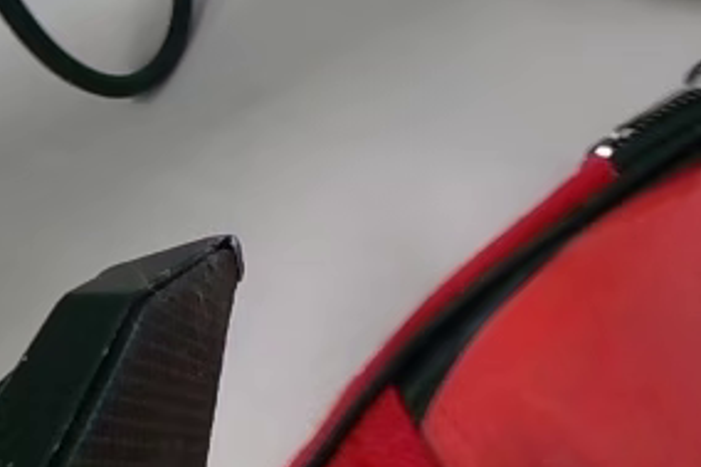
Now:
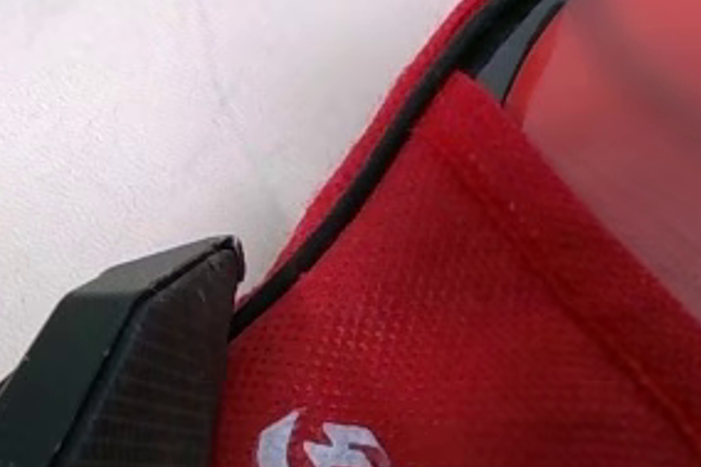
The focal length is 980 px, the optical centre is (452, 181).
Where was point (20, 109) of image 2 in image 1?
hidden
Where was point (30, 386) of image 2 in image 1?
on the gripper
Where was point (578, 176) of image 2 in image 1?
out of view
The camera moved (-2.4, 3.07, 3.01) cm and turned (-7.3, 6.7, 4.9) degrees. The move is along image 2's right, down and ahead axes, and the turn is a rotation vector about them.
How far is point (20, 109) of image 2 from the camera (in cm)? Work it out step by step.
Match in image 1: hidden, so can't triangulate
Depth by eye ≈ 13.8 cm
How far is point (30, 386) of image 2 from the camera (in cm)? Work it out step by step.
Match in image 1: it moves with the camera, so can't triangulate
Depth by eye ≈ 6.8 cm
